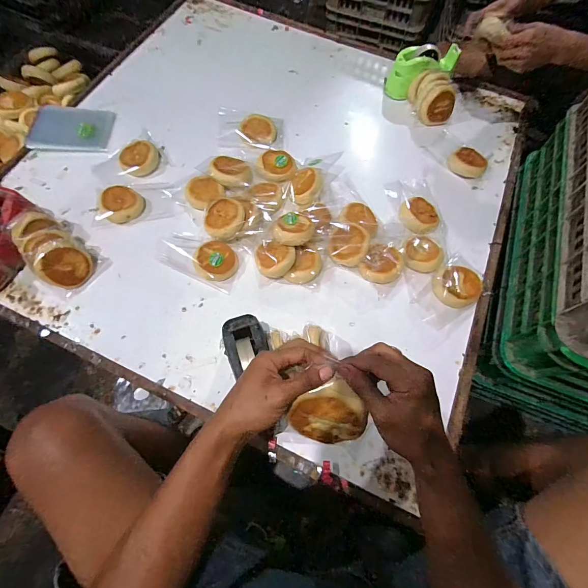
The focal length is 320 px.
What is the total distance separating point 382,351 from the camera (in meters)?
0.356

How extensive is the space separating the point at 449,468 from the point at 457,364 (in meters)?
0.371

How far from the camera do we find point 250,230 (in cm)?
74.2

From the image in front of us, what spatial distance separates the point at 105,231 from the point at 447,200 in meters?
0.853

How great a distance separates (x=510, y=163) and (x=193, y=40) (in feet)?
3.481

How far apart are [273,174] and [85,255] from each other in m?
0.470

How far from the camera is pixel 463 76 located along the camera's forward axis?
0.950 meters

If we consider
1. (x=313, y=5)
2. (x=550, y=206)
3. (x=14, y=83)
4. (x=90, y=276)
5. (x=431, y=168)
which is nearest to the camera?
(x=550, y=206)

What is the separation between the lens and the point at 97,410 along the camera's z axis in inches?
15.71

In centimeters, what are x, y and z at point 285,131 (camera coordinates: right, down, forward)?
(-2.5, -48.0, 93.1)

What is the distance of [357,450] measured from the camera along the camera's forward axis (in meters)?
0.574

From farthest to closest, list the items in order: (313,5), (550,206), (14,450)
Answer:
(313,5) → (550,206) → (14,450)

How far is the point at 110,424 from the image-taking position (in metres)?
0.405

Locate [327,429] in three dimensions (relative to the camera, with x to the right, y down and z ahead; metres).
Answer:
(0.041, 0.163, 0.381)

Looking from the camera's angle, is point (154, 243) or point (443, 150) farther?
point (443, 150)

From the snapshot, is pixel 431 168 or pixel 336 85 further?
pixel 336 85

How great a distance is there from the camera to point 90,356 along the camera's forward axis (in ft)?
2.075

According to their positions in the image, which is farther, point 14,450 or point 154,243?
point 154,243

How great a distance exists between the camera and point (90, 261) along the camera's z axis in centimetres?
70.9

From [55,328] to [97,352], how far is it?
0.379 feet

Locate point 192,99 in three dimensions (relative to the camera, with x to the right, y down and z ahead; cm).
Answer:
(-32.6, -62.0, 100.8)

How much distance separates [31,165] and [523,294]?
47.63 inches

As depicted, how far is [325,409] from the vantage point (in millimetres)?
368
